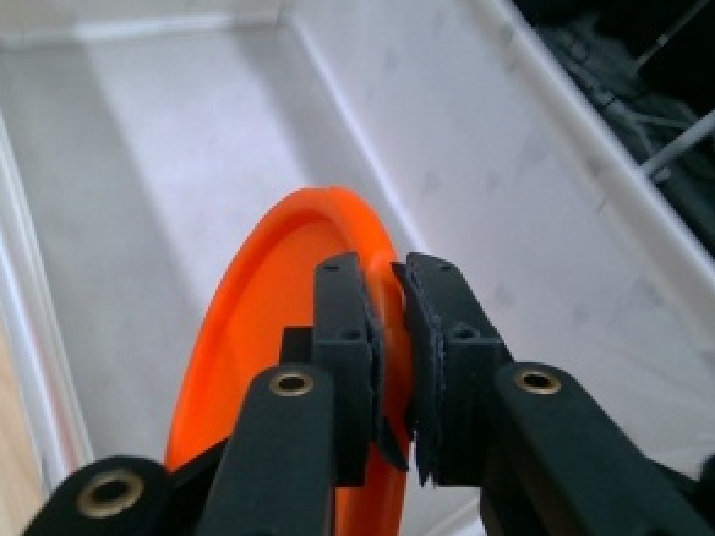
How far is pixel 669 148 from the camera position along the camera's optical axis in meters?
1.500

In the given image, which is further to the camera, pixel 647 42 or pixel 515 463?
pixel 647 42

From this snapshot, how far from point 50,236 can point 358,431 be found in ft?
1.113

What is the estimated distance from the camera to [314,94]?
468mm

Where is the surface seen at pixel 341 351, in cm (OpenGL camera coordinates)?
(-0.2, -1.2, -7.8)

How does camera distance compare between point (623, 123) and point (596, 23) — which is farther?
point (596, 23)

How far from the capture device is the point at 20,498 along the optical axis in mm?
282

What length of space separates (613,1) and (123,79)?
6.544ft

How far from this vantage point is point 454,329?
0.267ft

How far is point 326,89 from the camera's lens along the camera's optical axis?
0.474 metres

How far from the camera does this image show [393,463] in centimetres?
8.8

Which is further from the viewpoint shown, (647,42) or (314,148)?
(647,42)

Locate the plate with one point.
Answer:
(250,321)

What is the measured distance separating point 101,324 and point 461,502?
0.261 meters

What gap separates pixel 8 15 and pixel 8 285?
342 millimetres

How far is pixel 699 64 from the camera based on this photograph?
1.715 meters

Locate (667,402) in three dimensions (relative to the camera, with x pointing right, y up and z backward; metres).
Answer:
(0.168, -0.073, -0.294)

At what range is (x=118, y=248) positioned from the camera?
1.171 ft
